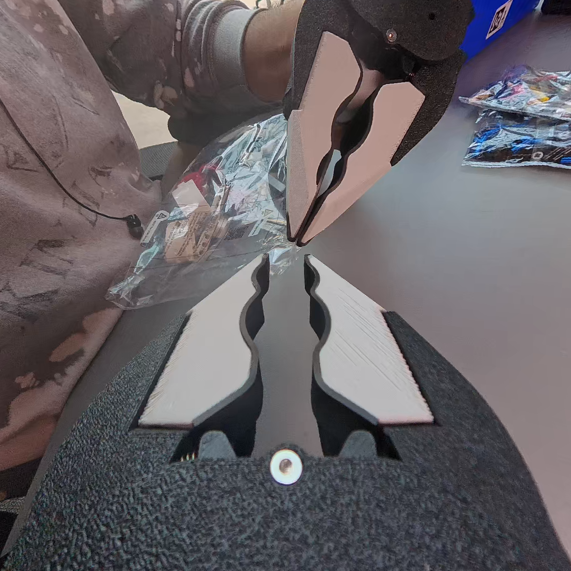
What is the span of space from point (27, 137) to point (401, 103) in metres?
0.258

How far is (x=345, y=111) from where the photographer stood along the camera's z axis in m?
0.181

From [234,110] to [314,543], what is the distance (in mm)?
425

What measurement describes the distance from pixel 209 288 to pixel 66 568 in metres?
0.180

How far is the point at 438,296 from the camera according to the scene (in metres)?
0.209

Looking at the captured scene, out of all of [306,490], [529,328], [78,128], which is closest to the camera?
[306,490]

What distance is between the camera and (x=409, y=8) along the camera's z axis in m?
0.141

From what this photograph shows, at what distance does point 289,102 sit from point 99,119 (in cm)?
22.1

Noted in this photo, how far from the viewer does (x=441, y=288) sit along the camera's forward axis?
21.2cm

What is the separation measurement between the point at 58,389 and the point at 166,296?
0.358 feet

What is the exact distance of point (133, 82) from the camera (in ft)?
1.100

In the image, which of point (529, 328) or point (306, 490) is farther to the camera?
point (529, 328)

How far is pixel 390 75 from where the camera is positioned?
0.160 m

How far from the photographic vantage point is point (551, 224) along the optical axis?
0.222m

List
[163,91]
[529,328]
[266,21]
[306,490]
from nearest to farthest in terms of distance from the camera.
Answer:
[306,490], [529,328], [266,21], [163,91]

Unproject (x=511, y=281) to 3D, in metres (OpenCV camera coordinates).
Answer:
(0.165, -0.002, 0.204)

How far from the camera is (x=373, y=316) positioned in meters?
0.094

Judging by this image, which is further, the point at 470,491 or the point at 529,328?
the point at 529,328

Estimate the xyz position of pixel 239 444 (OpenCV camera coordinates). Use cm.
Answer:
(-2.9, 10.3, 18.1)

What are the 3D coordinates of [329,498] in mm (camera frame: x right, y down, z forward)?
(7, 36, 47)

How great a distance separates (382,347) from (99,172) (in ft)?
1.018

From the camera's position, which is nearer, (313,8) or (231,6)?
(313,8)

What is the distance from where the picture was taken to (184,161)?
14.88 inches
